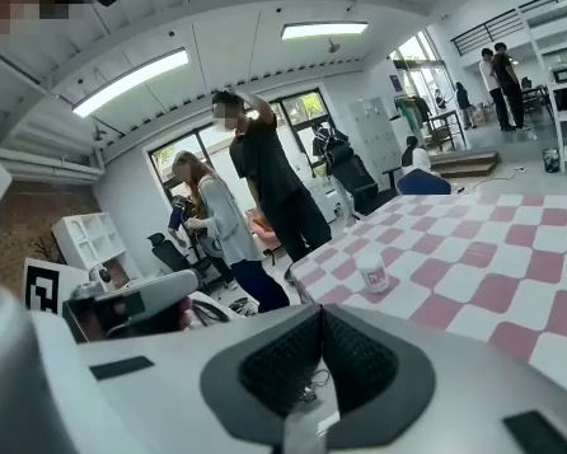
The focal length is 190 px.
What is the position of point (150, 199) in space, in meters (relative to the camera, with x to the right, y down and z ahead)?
(-2.256, -0.429, 3.027)

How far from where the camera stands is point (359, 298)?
1.264 feet

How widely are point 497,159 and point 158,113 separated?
548.5 cm

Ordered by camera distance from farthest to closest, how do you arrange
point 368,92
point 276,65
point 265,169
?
point 368,92
point 276,65
point 265,169

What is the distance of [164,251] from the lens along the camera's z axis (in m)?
2.838

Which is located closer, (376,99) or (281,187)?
(281,187)

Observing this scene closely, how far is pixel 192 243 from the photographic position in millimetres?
3359

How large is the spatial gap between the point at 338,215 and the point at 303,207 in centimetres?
223.9

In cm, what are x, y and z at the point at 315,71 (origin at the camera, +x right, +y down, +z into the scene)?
(50.5, -301.5, 303.7)

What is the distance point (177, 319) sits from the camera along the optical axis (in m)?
0.247

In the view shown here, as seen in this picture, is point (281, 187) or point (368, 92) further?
point (368, 92)

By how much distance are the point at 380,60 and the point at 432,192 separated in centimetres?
391.2

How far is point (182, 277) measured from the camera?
0.772 ft

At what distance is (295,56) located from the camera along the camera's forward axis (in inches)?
98.67

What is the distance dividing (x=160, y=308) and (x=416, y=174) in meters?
1.228

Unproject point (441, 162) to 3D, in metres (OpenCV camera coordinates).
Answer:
(2.816, -1.163, 2.599)

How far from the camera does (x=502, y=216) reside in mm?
285

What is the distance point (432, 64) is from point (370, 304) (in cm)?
695.8

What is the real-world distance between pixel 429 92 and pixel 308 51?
3.681 m

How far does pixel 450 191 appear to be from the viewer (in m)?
0.873

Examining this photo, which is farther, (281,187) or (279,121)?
(279,121)

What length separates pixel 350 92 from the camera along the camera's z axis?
3316 mm

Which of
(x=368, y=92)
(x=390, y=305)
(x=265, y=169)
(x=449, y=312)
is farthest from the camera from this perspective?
(x=368, y=92)
